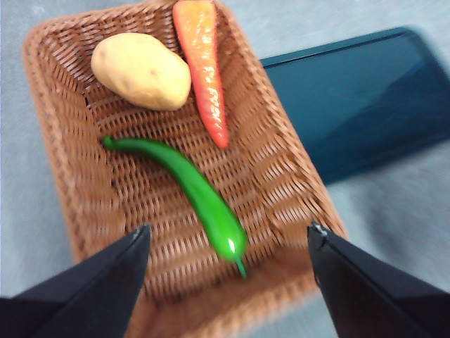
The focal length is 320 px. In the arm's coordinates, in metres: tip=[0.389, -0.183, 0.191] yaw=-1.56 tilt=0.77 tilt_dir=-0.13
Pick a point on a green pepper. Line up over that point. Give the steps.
Green pepper: pixel (190, 186)
Spot straight below the gripper: (207, 272)
Offset right in the picture ≈ -0.017 m
Offset up in the picture ≈ 0.069 m
Picture right, in the arm's axes = (cos(yaw), sin(yaw)) = (cos(-1.56), sin(-1.56)) = (0.011, -1.000)
Picture up, in the arm's axes = (-sin(yaw), cos(yaw)) = (1.000, 0.011)
Move = offset right * picture right + offset up * picture up = -0.017 * (0.011, -1.000) + 0.069 * (1.000, 0.011) = (0.069, 0.018) m
New position = tip + move = (0.389, -0.183) + (0.069, 0.018) = (0.458, -0.165) m
Distance to move = sqrt(0.069^2 + 0.018^2) = 0.071 m
Already lined up (within 0.02 m)? 0.071 >= 0.02, so no
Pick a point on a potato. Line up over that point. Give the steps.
Potato: pixel (140, 70)
Spot straight below the gripper: (207, 272)
Offset right in the picture ≈ -0.065 m
Offset up in the picture ≈ 0.168 m
Picture right, in the arm's axes = (cos(yaw), sin(yaw)) = (cos(-1.56), sin(-1.56)) = (0.011, -1.000)
Picture up, in the arm's axes = (-sin(yaw), cos(yaw)) = (1.000, 0.011)
Move = offset right * picture right + offset up * picture up = -0.065 * (0.011, -1.000) + 0.168 * (1.000, 0.011) = (0.167, 0.067) m
New position = tip + move = (0.389, -0.183) + (0.167, 0.067) = (0.556, -0.116) m
Distance to move = sqrt(0.167^2 + 0.067^2) = 0.180 m
Already lined up (within 0.02 m)? 0.180 >= 0.02, so no
